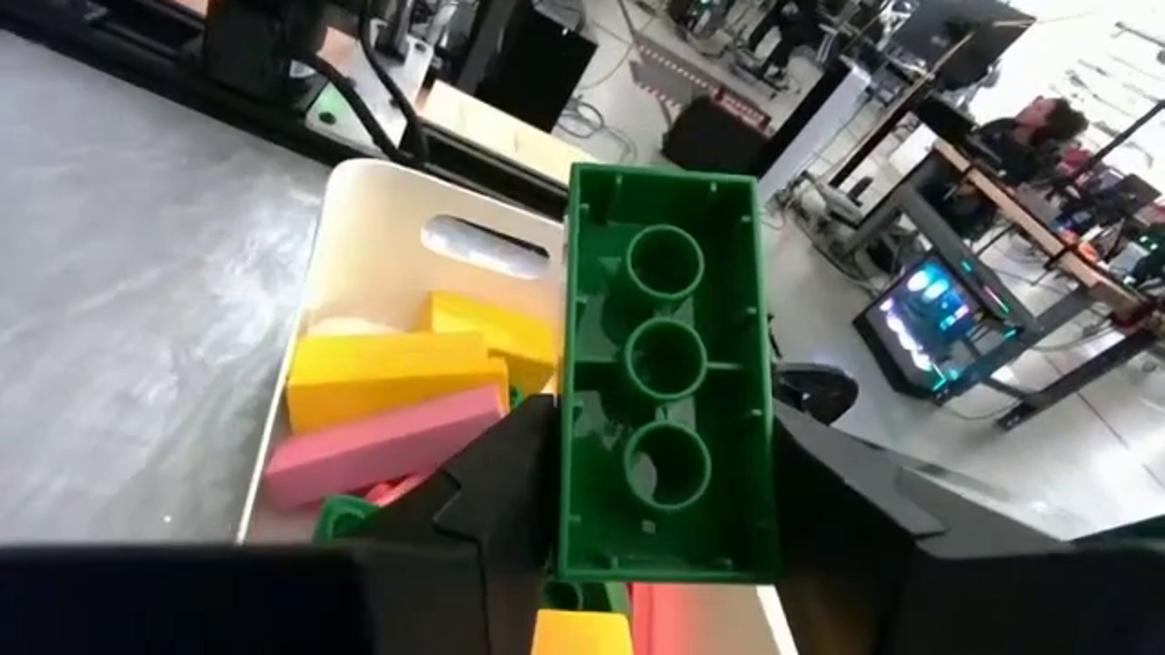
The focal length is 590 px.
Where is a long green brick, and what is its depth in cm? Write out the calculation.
Location: (665, 346)
Endpoints: (667, 171), (667, 581)
Size in pixels = 581 − 171 = 410 px
Actual size ≈ 6.8 cm
Distance from the camera = focal length × actual size / size in pixels = 590 × 6.8 / 410 = 9.8 cm
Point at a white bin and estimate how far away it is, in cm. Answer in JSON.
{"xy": [346, 237], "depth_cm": 23.0}
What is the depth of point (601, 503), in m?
0.093
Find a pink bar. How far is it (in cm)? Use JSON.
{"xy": [374, 457], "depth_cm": 18.9}
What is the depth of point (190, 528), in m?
0.184
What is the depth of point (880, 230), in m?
3.420
